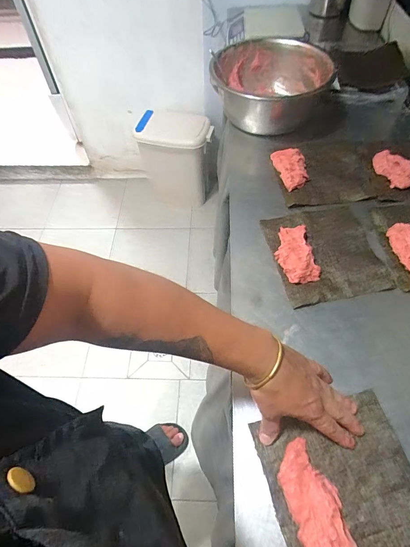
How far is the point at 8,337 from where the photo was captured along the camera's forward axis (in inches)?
9.25

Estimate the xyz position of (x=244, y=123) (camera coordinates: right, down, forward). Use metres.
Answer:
(0.095, -0.360, 0.802)

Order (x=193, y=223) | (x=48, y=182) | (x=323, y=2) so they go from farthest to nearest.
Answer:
1. (x=48, y=182)
2. (x=193, y=223)
3. (x=323, y=2)

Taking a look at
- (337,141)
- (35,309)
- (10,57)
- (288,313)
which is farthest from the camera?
(10,57)

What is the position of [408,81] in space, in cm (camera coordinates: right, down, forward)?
(51.8, -48.7, 84.9)

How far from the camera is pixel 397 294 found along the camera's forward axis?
1.855 ft

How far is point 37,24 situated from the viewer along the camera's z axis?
1.390 meters

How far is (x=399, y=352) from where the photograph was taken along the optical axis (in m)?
0.520

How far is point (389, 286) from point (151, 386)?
100.0 centimetres

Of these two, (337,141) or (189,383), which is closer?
(337,141)

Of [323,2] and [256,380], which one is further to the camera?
[323,2]

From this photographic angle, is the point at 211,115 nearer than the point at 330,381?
No

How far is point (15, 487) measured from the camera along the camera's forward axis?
0.167m

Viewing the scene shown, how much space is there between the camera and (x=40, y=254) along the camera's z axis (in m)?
0.269

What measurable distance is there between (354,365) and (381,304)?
4.72 inches

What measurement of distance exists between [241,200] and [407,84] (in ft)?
1.798

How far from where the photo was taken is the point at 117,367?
1311 mm

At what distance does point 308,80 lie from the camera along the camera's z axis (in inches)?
34.49

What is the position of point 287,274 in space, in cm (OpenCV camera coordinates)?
(14.3, 0.2, 58.1)

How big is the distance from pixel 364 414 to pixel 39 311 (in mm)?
436

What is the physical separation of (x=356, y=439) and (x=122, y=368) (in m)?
1.027

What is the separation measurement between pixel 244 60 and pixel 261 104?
21.7 cm

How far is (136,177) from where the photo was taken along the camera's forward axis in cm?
192.4
